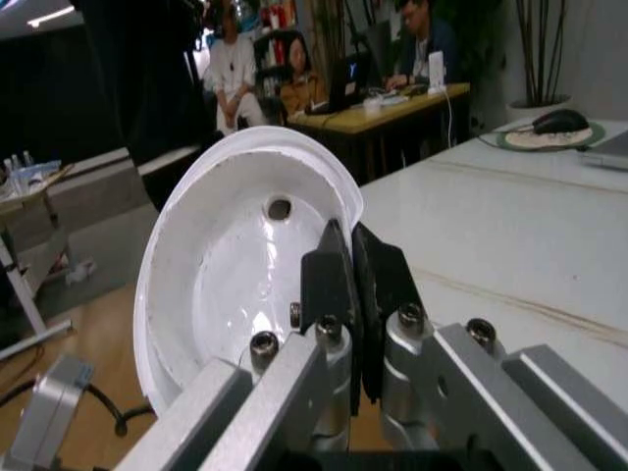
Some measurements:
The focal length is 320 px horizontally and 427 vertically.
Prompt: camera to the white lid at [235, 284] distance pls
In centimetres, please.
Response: 16.7

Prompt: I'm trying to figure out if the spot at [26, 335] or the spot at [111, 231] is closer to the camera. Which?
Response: spot at [26, 335]

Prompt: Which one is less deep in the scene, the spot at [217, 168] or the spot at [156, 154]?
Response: spot at [217, 168]

